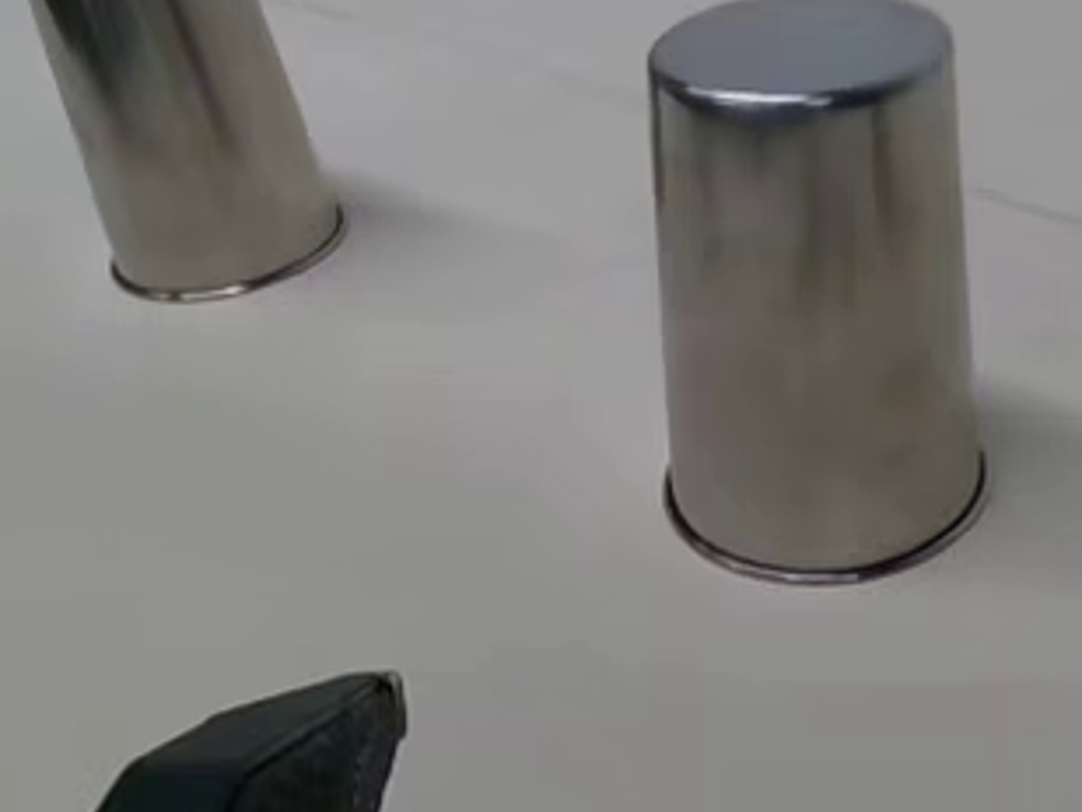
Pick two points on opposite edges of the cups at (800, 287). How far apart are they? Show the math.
True size ≈ 4.8 cm
Edges: (660, 294), (964, 279)
Size in the image = √((964 − 660)² + (294 − 279)²) = 304 px
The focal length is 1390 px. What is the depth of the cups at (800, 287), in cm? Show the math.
Distance = focal length × true size / size in the image = 1390 × 4.8 / 304 = 21.9 cm
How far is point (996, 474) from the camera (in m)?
0.248
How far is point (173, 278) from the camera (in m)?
0.323
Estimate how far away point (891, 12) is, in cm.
20.6
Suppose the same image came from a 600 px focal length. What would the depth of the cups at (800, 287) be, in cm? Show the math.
Distance = focal length × true size / size in the image = 600 × 4.8 / 304 = 9.5 cm
